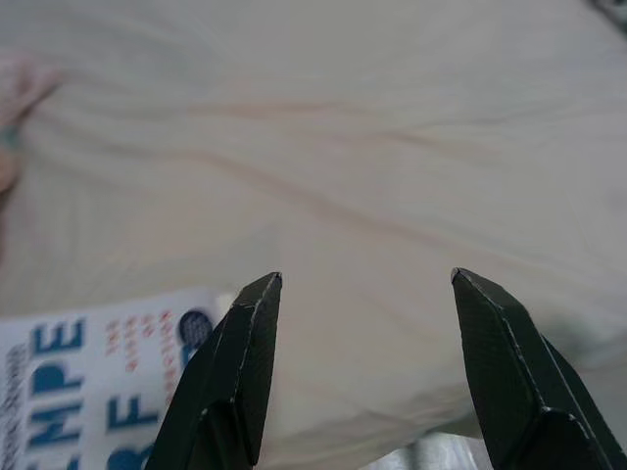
**Question:** depth of the book at (89, 392)
(in centimeters) Tell me briefly.
**Answer:** Its depth is about 29.7 cm.

**Question:** Compute the depth of point (86, 189) in camera coordinates. (in centimeters) Tell me briefly.
**Answer:** Approximately 42.7 cm.

**Question:** the depth at point (345, 145)? (in centimeters) Tell me briefly.
**Answer:** 46.2 cm.

**Question:** Point (47, 332) — depth? (in centimeters) Tell me briefly.
**Answer:** I'd say 31.0 cm.

**Question:** What's the depth of point (398, 385) in this frame? (in centimeters) Tell me briefly.
**Answer:** 32.6 cm or so.

**Question:** Which has the lower depth value, point (553, 173) or point (313, 387)? Tell me briefly.
**Answer:** It looks like point (313, 387) is nearer.

**Question:** what depth is point (372, 164) at
(in centimeters) Tell me briefly.
**Answer:** 44.7 cm.

**Question:** Between point (345, 145) and the book at (89, 392), how far is it? (in centimeters) Tell me briefly.
**Answer:** About 34.3 cm, straight-line.

